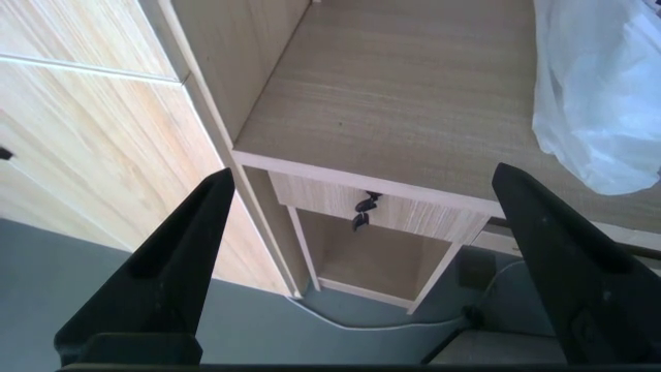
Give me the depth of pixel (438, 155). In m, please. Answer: Approximately 0.386 m
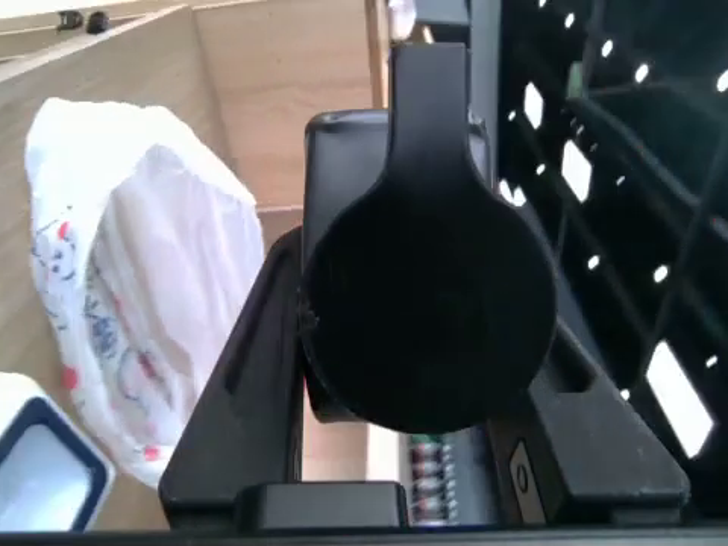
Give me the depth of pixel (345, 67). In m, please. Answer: Approximately 0.725 m
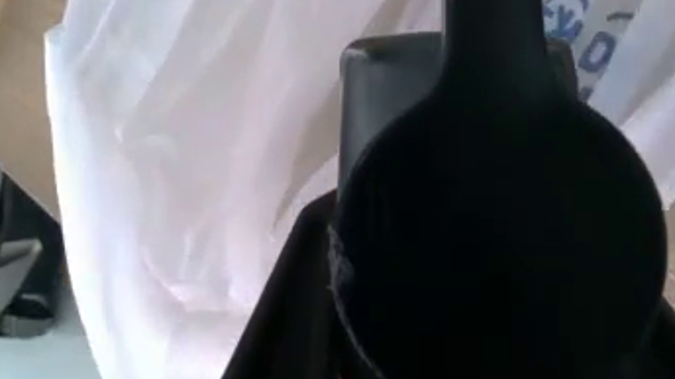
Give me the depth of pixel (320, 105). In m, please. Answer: Approximately 0.306 m
